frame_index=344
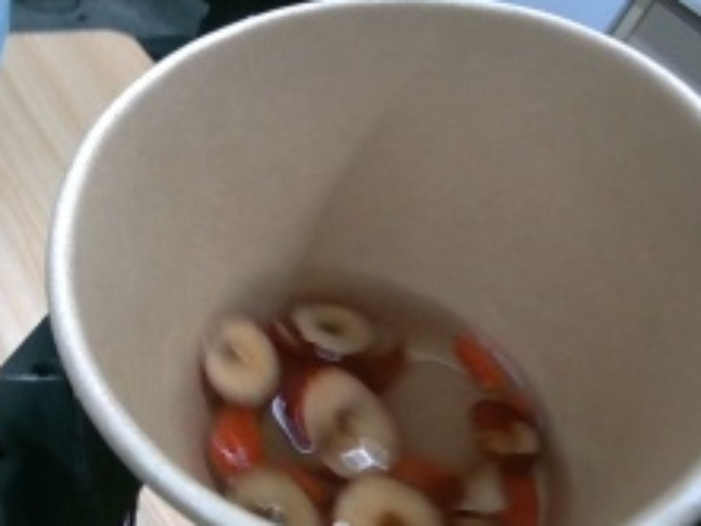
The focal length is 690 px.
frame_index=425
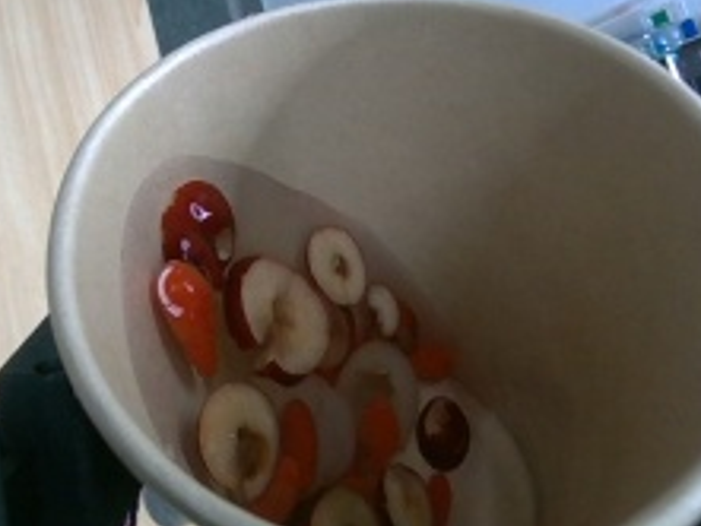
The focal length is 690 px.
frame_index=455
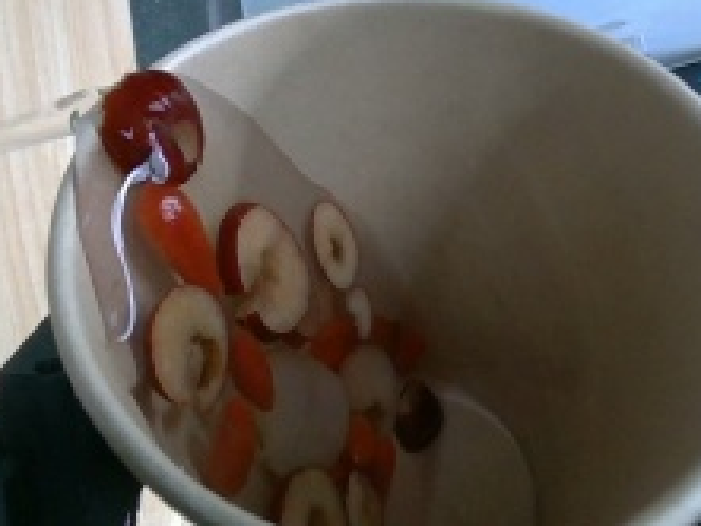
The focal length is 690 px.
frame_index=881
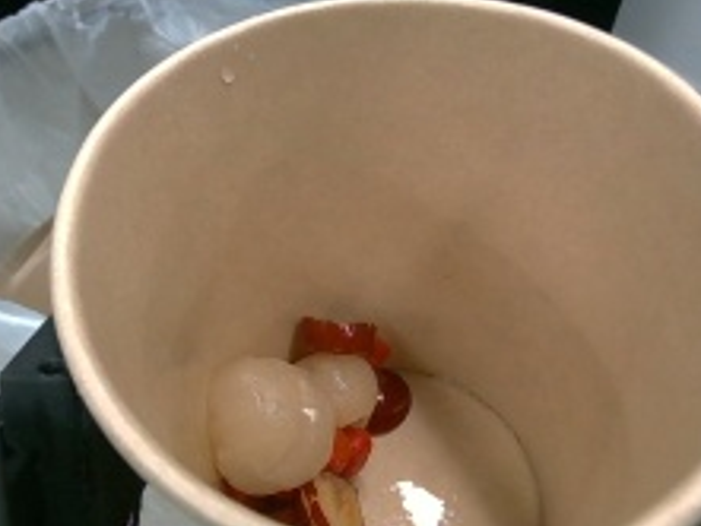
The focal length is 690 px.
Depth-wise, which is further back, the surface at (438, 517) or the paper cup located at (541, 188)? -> surface at (438, 517)
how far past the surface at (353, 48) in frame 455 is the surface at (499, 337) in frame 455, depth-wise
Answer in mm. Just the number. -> 35
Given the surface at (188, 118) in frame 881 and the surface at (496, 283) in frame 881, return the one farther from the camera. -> surface at (496, 283) in frame 881
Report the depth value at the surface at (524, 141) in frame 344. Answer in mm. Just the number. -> 105
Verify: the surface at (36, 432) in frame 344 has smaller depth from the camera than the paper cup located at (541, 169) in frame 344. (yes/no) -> Yes
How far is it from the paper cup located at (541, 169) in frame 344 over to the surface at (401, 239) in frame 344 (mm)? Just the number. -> 36
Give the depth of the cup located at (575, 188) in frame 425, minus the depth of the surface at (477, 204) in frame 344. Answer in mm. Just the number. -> -22
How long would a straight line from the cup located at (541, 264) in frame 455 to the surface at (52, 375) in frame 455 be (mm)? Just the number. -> 78
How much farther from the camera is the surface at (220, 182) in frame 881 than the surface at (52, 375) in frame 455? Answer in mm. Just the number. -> 34
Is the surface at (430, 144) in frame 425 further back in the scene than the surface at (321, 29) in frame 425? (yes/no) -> Yes
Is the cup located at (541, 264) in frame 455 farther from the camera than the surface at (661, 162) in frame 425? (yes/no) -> Yes
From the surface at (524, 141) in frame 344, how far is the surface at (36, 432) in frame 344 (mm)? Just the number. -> 77
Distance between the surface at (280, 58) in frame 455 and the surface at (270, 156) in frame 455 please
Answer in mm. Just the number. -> 16
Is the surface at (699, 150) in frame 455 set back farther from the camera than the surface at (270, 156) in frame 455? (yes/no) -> No
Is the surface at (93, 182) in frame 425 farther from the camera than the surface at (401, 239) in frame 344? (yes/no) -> No
